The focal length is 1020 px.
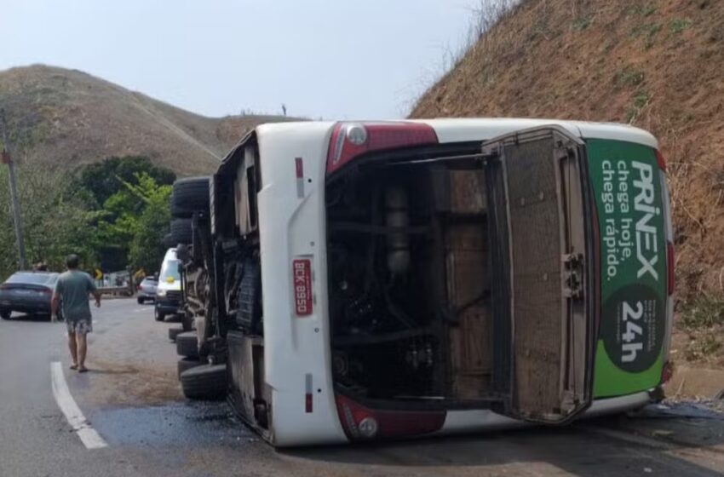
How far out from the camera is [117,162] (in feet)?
229

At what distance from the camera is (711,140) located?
12.7 m

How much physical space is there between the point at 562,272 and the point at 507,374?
1.06m

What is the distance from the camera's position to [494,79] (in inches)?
777

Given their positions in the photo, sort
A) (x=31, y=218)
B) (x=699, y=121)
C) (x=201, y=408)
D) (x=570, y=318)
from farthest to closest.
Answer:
(x=31, y=218)
(x=699, y=121)
(x=201, y=408)
(x=570, y=318)

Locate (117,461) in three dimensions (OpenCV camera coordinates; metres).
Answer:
(-1.78, 1.63, 7.45)

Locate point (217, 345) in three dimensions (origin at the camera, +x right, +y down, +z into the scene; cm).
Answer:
(-135, 100, 952)

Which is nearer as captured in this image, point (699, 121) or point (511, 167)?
point (511, 167)

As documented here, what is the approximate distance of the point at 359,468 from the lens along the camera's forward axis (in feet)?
22.2

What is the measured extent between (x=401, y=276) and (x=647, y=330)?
193cm

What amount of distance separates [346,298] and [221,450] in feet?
4.86

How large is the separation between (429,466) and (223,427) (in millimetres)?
2441

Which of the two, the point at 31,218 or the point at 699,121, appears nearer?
the point at 699,121

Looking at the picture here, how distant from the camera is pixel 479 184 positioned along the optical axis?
7242 millimetres

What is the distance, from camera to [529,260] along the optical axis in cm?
666

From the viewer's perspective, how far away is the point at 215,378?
31.5 ft

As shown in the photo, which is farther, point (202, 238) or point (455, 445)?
point (202, 238)

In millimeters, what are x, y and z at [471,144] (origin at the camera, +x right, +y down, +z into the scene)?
(776, -667, 7230)

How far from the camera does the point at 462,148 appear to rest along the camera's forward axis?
7234 millimetres

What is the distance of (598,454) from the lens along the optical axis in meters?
7.12

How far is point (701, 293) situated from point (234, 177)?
5.60 meters

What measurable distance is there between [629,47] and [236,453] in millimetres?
11173

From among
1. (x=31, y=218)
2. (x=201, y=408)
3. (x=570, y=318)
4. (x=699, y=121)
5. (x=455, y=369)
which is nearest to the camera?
(x=570, y=318)
